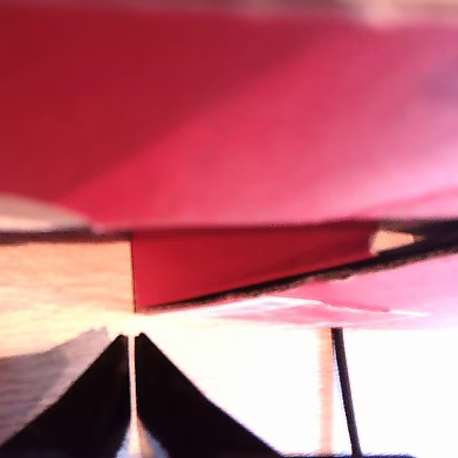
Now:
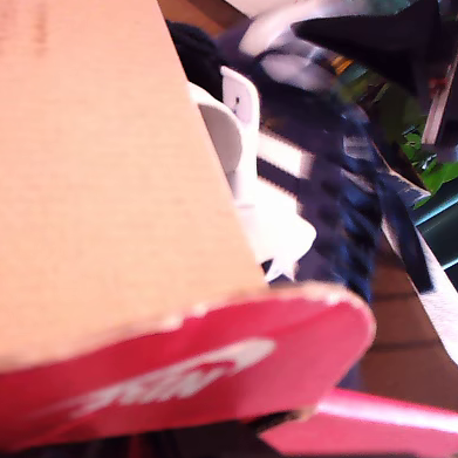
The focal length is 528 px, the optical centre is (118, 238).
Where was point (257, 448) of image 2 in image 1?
on the gripper
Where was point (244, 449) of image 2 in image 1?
on the gripper
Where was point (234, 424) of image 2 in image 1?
on the gripper
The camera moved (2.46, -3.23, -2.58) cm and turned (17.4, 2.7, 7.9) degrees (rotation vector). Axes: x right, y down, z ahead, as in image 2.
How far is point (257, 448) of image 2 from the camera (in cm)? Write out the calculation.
Same point in image 1: it moves with the camera, so can't triangulate
Estimated depth ≈ 7.9 cm
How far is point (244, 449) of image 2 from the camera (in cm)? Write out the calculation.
Same point in image 1: it moves with the camera, so can't triangulate
Estimated depth ≈ 7.9 cm
